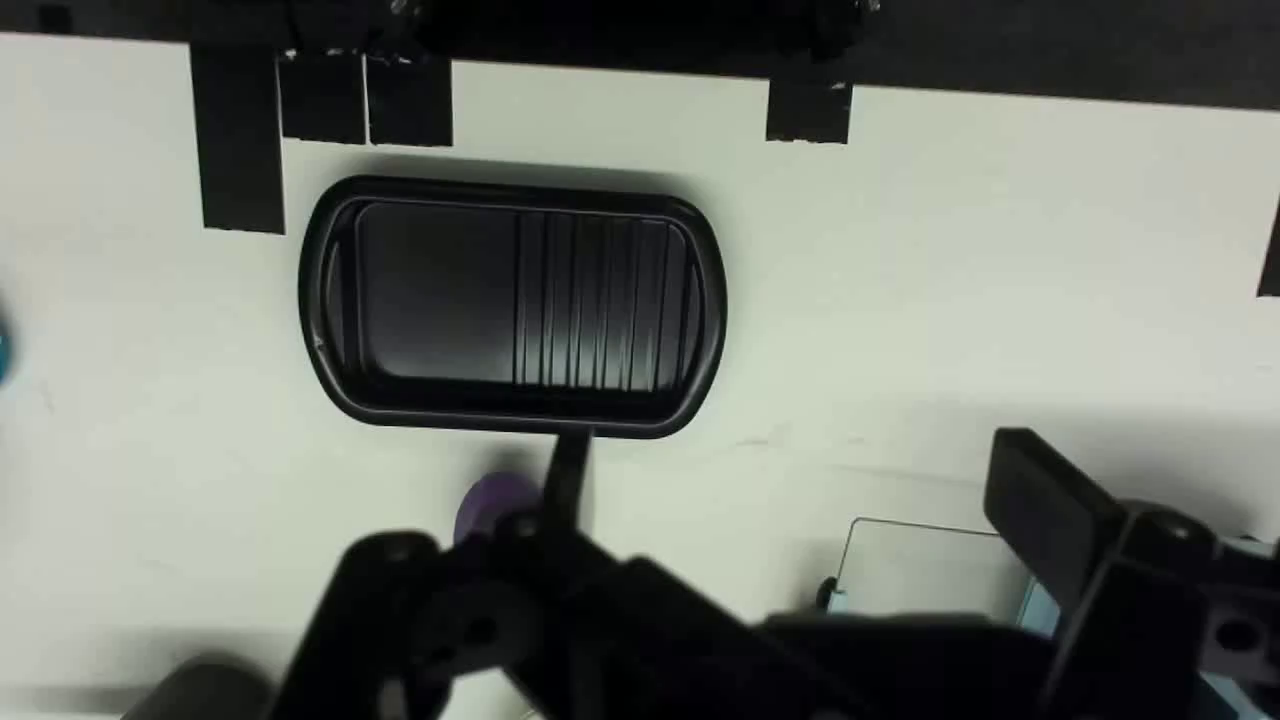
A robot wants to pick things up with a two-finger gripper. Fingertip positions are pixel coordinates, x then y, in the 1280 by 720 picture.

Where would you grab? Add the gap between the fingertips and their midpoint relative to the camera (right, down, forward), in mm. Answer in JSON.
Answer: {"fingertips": [[517, 436], [518, 372]], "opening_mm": 45, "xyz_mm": [-83, 28, 487]}

